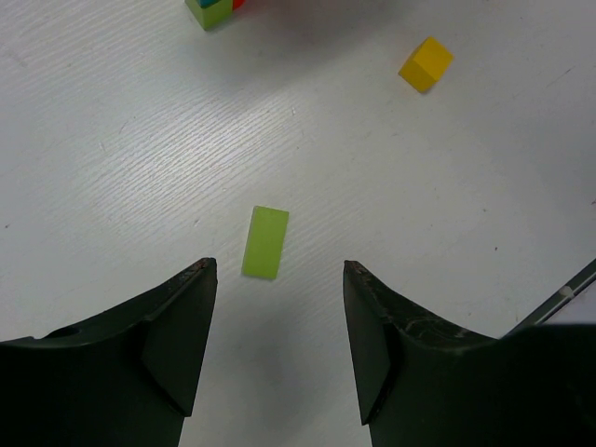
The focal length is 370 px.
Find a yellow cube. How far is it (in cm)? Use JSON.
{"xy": [426, 64], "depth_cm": 27.1}
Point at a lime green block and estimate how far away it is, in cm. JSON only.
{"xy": [270, 223], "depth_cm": 26.3}
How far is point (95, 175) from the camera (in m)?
0.25
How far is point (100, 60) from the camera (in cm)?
25.2
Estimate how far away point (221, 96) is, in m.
0.27
